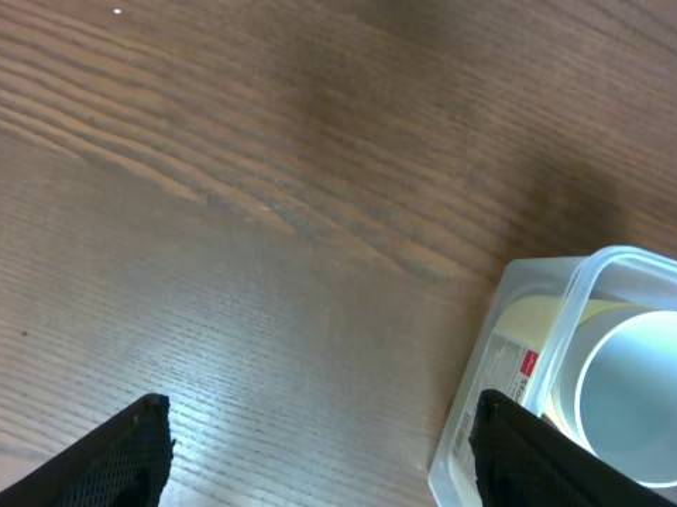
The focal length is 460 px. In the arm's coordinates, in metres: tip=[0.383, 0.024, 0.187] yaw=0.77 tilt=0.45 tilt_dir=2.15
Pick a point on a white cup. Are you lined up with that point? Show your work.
White cup: at (649, 393)
Where the gripper would land: (281, 301)
Gap right in the picture ≈ 0.186 m
Gap up in the picture ≈ -0.040 m
Picture right, in the arm's axes = (cos(yaw), sin(yaw)) = (cos(0.77), sin(0.77)) = (0.718, 0.696)
Picture up, in the arm's axes = (-sin(yaw), cos(yaw)) = (-0.696, 0.718)
Move = gap right × picture right + gap up × picture up = 0.186 × (0.718, 0.696) + (-0.040) × (-0.696, 0.718) = (0.161, 0.101) m
New position = tip + move = (0.383, 0.024) + (0.161, 0.101) = (0.544, 0.125) m
Length of the move = √(0.161² + 0.101²) = 0.190 m
Lined up (within 0.02 m)? 0.190 ≥ 0.02, so no
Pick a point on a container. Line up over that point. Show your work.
Container: at (554, 290)
Where the gripper would land: (281, 301)
Gap right in the picture ≈ 0.132 m
Gap up in the picture ≈ 0.014 m
Picture right, in the arm's axes = (cos(yaw), sin(yaw)) = (cos(0.77), sin(0.77)) = (0.718, 0.696)
Picture up, in the arm's axes = (-sin(yaw), cos(yaw)) = (-0.696, 0.718)
Move = gap right × picture right + gap up × picture up = 0.132 × (0.718, 0.696) + 0.014 × (-0.696, 0.718) = (0.085, 0.102) m
New position = tip + move = (0.383, 0.024) + (0.085, 0.102) = (0.468, 0.126) m
Length of the move = √(0.085² + 0.102²) = 0.133 m
Already lined up (within 0.02 m)? 0.133 ≥ 0.02, so no
